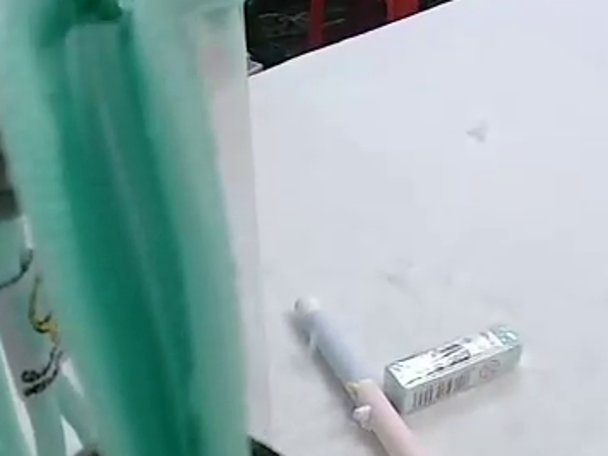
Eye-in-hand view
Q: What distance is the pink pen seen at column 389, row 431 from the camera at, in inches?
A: 12.1 in
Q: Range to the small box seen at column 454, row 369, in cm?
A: 32.7 cm
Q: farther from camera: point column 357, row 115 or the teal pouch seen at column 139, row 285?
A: point column 357, row 115
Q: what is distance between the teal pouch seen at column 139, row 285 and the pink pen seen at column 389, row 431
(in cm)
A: 23.9 cm
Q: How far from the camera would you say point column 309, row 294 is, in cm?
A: 38.8 cm
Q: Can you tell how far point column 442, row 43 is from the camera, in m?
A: 0.622 m
